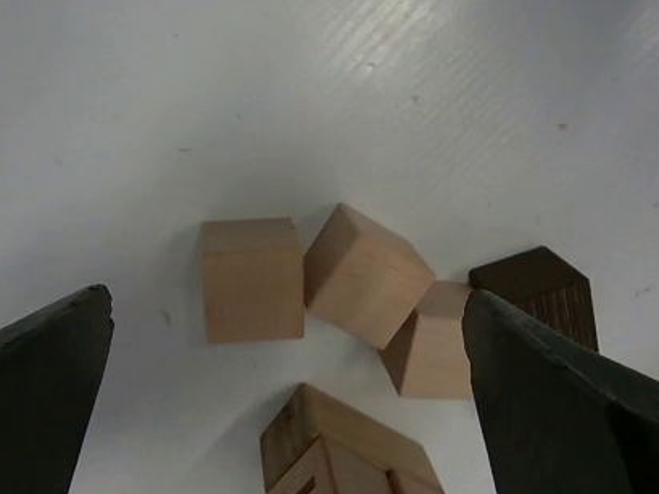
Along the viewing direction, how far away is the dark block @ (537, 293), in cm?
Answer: 20.7 cm
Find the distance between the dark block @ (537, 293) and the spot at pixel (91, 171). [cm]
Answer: 14.7 cm
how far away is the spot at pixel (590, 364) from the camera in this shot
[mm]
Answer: 99 mm
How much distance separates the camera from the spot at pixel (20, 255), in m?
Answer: 0.201 m
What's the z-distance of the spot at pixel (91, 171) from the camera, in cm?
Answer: 19.5 cm
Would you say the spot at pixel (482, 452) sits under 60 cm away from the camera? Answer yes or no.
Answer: yes
